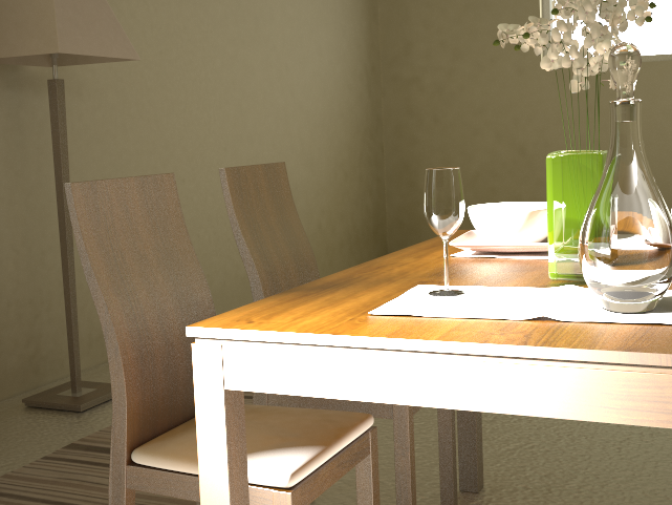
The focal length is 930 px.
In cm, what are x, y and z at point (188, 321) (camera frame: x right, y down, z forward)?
(-33, 15, 211)

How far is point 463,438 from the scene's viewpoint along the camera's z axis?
282cm

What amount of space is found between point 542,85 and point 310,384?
617cm

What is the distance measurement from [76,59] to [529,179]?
421 cm

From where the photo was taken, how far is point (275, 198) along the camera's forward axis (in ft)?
8.67

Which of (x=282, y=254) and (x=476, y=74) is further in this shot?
(x=476, y=74)

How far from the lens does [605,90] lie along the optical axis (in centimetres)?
700

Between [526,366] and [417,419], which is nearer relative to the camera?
[526,366]

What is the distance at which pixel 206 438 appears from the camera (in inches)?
61.5

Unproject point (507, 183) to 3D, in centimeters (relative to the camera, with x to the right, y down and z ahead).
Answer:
(139, -56, 743)

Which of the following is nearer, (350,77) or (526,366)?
(526,366)

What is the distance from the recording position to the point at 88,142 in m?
4.55

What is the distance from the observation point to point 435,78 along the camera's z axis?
298 inches

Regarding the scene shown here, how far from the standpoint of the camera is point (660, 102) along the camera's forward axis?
6.84 m

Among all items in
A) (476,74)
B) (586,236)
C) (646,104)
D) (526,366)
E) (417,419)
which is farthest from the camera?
(476,74)

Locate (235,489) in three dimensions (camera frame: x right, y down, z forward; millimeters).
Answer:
(-166, 393, 1572)

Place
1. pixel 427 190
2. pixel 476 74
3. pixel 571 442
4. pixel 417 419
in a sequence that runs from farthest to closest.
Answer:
pixel 476 74, pixel 417 419, pixel 571 442, pixel 427 190

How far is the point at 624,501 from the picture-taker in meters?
2.70

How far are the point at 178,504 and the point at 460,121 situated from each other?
5.24 meters

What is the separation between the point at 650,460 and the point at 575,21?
70.0 inches

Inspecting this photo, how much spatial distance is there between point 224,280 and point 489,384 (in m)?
4.43

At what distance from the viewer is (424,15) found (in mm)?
7547

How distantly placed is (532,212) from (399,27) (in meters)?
5.79
